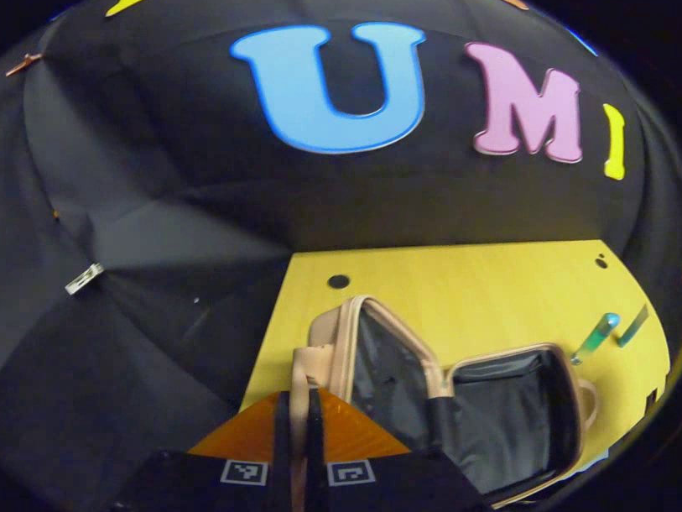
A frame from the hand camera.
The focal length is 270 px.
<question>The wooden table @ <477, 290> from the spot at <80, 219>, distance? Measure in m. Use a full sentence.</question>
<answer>The estimated distance from the spot at <80, 219> to the wooden table @ <477, 290> is 0.957 meters.</answer>
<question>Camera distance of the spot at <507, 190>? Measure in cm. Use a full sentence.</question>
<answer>The spot at <507, 190> has a depth from the camera of 54.9 centimeters.</answer>
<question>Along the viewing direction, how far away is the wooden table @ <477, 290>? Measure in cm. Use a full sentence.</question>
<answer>The camera sees the wooden table @ <477, 290> at a depth of 57.5 centimeters.</answer>
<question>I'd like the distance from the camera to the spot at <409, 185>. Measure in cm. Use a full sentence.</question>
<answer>In camera coordinates, the spot at <409, 185> has a depth of 56.3 centimeters.</answer>
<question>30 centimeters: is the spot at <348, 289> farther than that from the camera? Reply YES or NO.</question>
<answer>YES.</answer>
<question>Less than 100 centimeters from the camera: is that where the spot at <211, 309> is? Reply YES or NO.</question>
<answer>YES.</answer>
